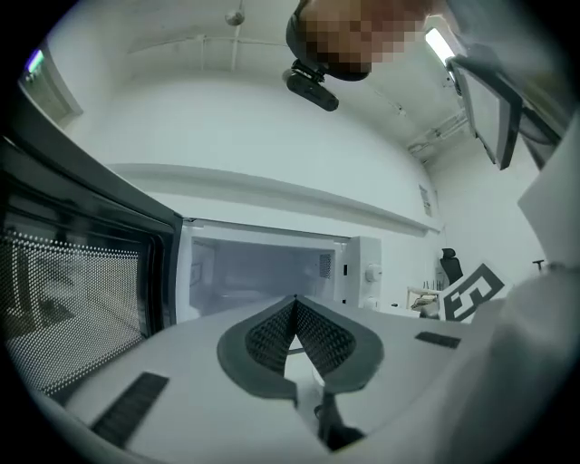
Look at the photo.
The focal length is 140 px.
The spot at (350,287) lies at roughly 26.3 centimetres from the camera.
Out of the spot at (284,112) and the spot at (385,130), closest to the camera is the spot at (284,112).
The offset in depth of the spot at (357,157) relative to the spot at (248,116) is 30.7 centimetres.
From the viewpoint of this photo, the spot at (299,222) is 101.4 centimetres away.
The distance from the camera to the spot at (295,224) is 100.2 centimetres.
